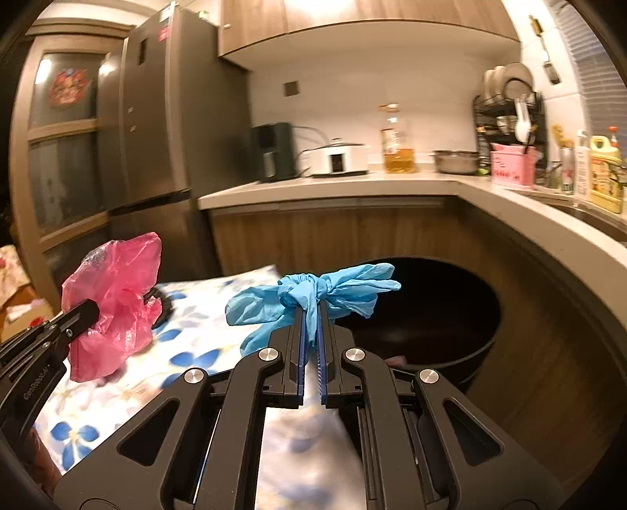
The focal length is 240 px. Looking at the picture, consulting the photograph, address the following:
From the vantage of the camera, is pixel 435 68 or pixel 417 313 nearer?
pixel 417 313

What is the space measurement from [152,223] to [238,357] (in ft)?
2.928

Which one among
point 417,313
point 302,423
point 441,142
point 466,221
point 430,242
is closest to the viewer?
point 302,423

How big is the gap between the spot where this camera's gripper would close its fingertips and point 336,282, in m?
0.022

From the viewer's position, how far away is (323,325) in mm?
98

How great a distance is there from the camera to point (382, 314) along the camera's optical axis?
385 millimetres

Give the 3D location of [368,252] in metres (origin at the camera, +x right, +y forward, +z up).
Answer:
(0.205, 0.836, -0.008)

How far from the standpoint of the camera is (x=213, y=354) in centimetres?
29.4

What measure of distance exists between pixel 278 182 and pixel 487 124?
3.811 ft

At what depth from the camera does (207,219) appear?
971mm

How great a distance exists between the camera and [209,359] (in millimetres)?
280

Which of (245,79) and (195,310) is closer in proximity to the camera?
(195,310)

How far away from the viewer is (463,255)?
678mm

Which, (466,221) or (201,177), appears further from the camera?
(201,177)

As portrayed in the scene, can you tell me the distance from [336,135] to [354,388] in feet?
4.400

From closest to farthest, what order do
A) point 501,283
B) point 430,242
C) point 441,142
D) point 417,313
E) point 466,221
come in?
point 417,313 → point 501,283 → point 466,221 → point 430,242 → point 441,142

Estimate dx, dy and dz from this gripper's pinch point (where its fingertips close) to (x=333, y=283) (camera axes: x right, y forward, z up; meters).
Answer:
(0.012, 0.001, 0.018)

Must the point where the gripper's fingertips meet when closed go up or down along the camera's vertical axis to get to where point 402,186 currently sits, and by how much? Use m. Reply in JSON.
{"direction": "up", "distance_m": 0.237}

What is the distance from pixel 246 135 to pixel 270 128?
0.259 m

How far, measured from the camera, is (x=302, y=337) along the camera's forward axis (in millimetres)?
90

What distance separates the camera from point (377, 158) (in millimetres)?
1206

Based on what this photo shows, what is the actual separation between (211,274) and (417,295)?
0.895m

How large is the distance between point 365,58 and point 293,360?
4.883 ft

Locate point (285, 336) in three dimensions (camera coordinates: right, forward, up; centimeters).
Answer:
(-1.0, 9.0, -3.4)

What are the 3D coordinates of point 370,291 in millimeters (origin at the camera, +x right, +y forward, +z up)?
(33, 129, -23)

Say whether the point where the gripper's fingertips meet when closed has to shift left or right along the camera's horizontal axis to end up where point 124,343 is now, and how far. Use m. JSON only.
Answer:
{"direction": "left", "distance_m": 0.151}

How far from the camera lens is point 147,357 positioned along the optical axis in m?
0.266
